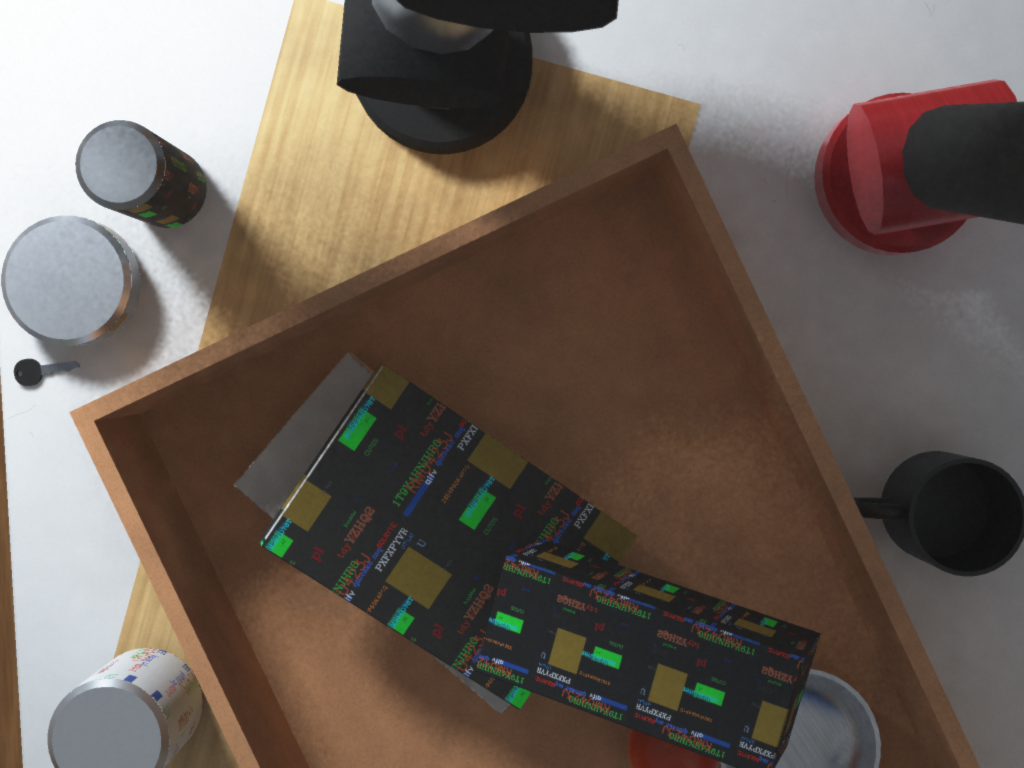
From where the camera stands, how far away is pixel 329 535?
96.3 centimetres

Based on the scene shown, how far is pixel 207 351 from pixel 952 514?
50.2 centimetres

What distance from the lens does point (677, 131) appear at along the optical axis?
3.060 feet

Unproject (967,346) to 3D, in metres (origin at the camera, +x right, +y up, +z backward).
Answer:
(0.306, 0.025, -1.055)

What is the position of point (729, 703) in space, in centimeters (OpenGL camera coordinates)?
(12.1, -17.8, -87.7)

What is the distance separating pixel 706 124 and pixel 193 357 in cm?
37.6

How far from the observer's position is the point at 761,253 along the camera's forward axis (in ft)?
3.459

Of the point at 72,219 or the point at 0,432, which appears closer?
the point at 72,219

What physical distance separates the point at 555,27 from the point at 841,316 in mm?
451

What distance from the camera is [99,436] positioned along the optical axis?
0.936 m

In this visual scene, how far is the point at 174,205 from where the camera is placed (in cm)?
98.2

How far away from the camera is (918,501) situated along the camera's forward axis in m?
1.053

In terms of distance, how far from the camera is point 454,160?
105.3 centimetres

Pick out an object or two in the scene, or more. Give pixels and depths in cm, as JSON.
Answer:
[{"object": "book", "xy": [427, 521], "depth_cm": 97.4}, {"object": "can", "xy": [140, 174], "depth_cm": 92.0}]

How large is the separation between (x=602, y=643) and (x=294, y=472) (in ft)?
0.802

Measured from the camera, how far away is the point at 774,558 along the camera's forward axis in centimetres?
105.4

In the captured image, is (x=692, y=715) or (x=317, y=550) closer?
(x=692, y=715)

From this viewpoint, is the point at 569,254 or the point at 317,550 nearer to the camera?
the point at 317,550
